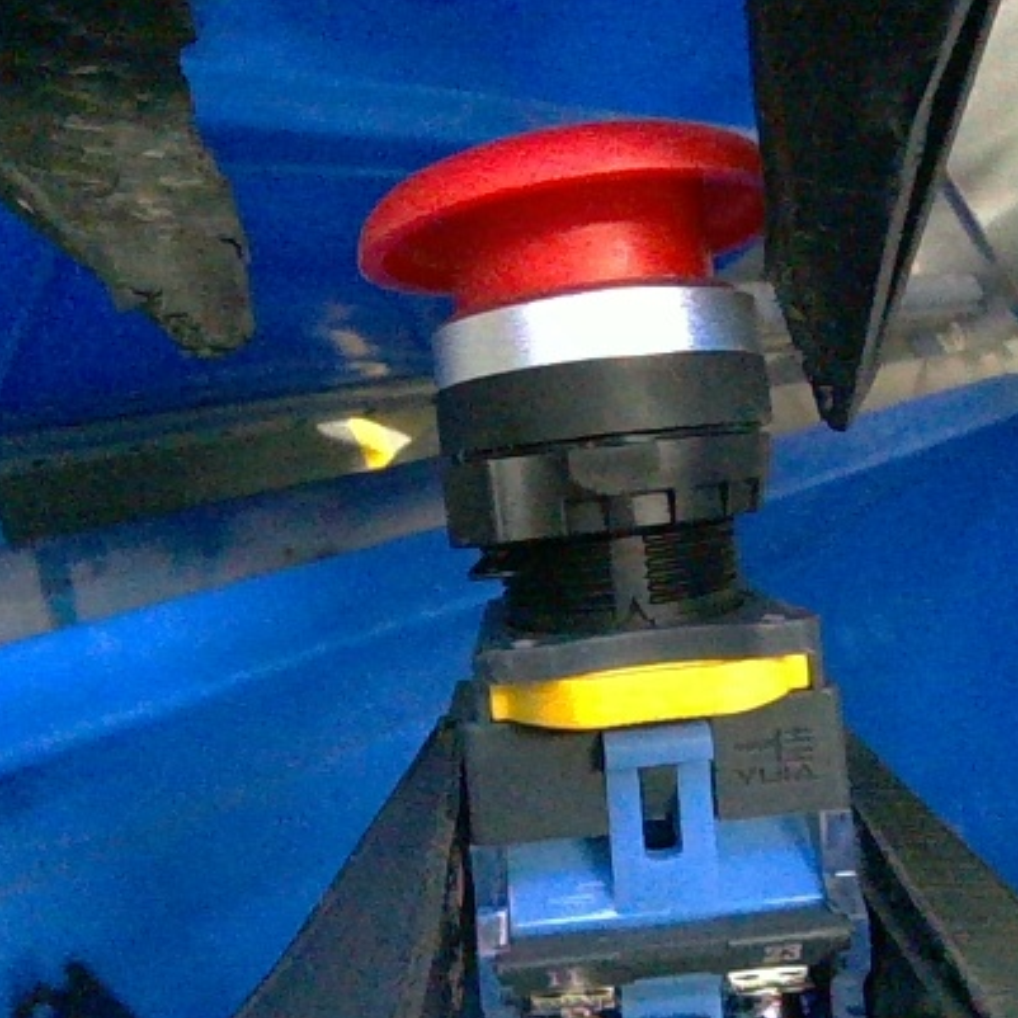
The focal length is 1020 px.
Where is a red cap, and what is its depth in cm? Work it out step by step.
Position in the image: (569, 209)
Opposite edges: (359, 243), (761, 185)
Size in the image = sqrt((761 - 359)^2 + (243 - 185)^2) = 406 px
Physical size: about 3.4 cm
Depth = focal length * physical size / size in the image = 1020 * 3.4 / 406 = 8.5 cm
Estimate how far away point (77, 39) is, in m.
0.085
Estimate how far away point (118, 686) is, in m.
0.139
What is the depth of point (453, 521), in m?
0.085
